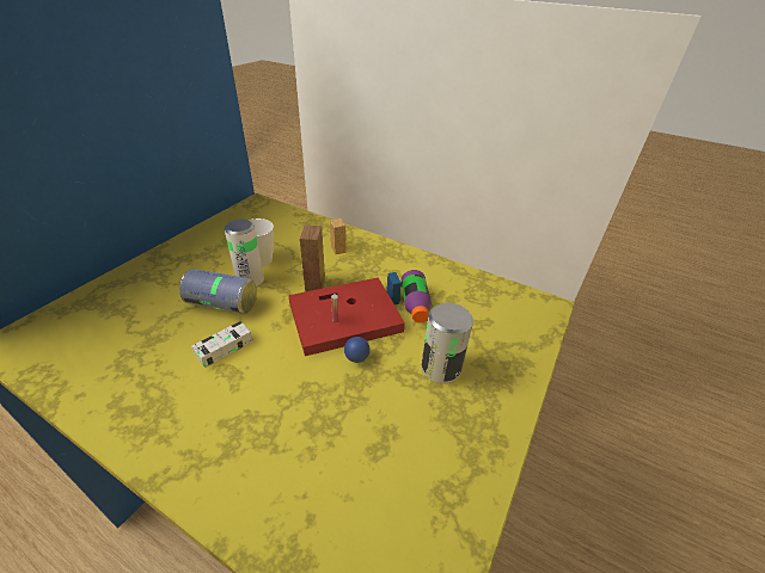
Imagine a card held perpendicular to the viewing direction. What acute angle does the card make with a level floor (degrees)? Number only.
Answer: 51
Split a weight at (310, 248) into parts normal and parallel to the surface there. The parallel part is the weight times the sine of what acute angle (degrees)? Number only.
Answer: 90
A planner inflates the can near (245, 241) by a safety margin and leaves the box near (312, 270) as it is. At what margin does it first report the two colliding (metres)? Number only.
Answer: 0.09
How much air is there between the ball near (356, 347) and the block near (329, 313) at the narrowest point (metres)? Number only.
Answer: 0.01
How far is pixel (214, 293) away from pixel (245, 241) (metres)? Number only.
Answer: 0.11
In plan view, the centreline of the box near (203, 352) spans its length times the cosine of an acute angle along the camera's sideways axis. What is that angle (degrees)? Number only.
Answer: 44
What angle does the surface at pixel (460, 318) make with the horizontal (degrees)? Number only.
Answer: 0
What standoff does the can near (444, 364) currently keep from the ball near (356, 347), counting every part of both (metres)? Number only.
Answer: 0.09
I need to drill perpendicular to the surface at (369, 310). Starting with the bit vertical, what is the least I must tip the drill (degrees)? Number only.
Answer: 0
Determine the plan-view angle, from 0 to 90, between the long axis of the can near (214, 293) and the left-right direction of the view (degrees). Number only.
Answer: 13
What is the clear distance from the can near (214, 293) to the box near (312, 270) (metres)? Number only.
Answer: 0.09
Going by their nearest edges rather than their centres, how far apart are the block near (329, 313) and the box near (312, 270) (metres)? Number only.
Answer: 0.01
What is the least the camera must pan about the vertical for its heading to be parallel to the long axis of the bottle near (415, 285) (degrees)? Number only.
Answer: 6
